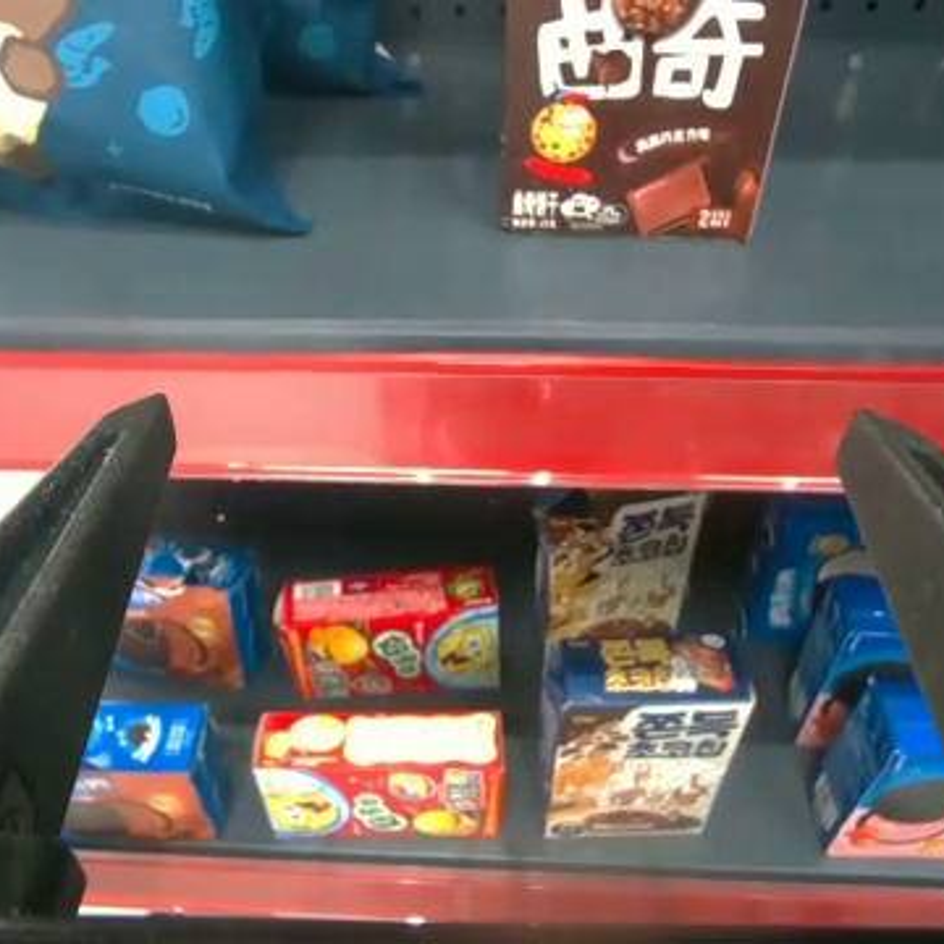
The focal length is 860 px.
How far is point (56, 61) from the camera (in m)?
0.283
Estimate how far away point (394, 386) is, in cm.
27.5
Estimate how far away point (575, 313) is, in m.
0.280
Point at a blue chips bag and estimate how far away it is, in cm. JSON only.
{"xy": [66, 106], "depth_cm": 28.7}
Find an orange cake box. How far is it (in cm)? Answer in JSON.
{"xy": [365, 774], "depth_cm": 52.6}
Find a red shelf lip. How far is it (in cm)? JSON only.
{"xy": [318, 418], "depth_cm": 28.1}
